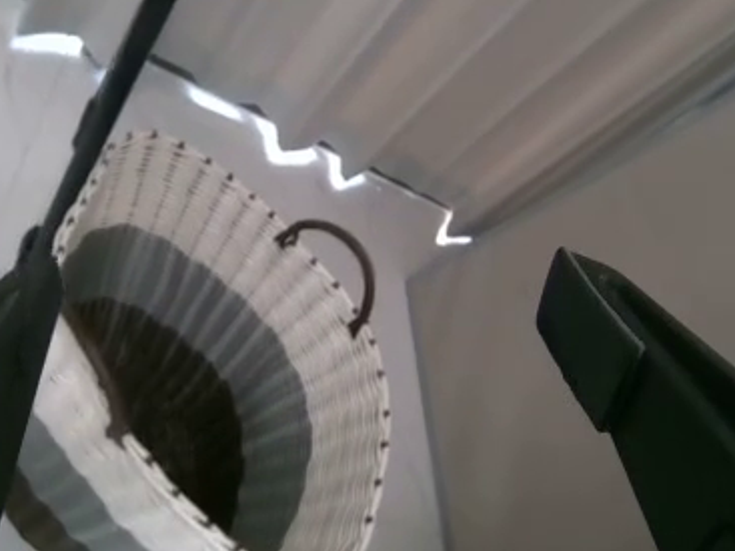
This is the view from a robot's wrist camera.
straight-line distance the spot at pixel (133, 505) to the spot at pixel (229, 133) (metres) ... 1.0
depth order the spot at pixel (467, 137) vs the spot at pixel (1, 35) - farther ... spot at pixel (467, 137)
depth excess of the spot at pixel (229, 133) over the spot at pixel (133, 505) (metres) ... 0.9
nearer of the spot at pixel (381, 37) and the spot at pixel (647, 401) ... spot at pixel (647, 401)
